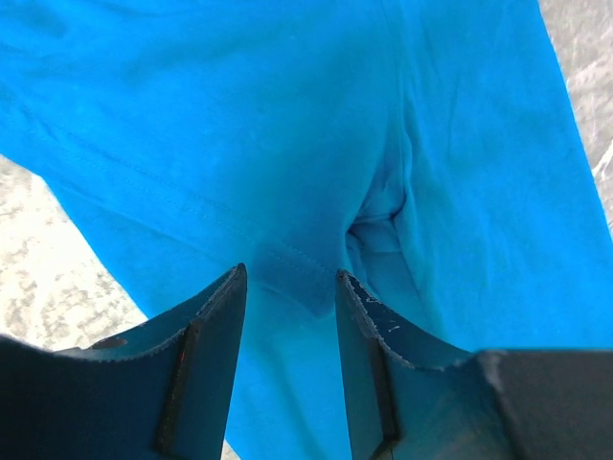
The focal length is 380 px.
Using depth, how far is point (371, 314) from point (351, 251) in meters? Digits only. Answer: 0.07
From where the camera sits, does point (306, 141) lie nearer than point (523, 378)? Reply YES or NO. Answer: NO.
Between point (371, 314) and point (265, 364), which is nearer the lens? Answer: point (371, 314)
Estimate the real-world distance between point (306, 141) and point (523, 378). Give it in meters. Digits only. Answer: 0.13
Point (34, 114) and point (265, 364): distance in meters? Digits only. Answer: 0.14
